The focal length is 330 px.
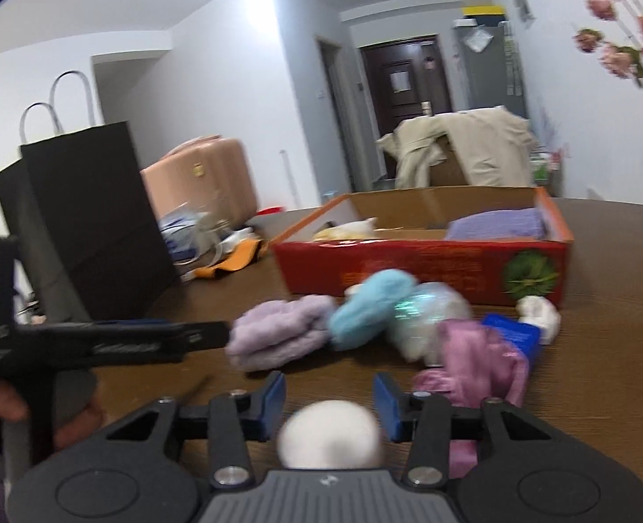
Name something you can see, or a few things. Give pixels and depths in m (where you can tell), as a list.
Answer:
- small white plush (539, 314): 0.234 m
- blue packet (515, 336)
- white ball (331, 438): 0.167 m

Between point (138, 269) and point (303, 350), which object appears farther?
point (138, 269)

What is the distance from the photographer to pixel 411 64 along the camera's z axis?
13.066ft

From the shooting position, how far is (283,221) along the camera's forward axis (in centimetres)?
78.2

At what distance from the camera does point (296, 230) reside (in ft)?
1.439

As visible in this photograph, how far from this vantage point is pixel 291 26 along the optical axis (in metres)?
2.634

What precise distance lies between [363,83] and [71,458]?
16.761ft

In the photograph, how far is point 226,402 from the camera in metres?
0.089

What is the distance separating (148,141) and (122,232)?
3882mm

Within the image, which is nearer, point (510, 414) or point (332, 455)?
point (510, 414)

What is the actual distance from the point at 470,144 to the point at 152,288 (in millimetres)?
1086

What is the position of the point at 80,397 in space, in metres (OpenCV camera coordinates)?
(-0.153, 0.079, 0.152)

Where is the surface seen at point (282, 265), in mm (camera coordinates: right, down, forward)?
(-48, 5, 401)

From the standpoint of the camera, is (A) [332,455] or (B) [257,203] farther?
(B) [257,203]

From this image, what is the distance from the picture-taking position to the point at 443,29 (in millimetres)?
3497

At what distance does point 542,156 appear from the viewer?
161.7cm

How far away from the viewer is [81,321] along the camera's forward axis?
381 millimetres

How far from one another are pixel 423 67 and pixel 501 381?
4.906 meters
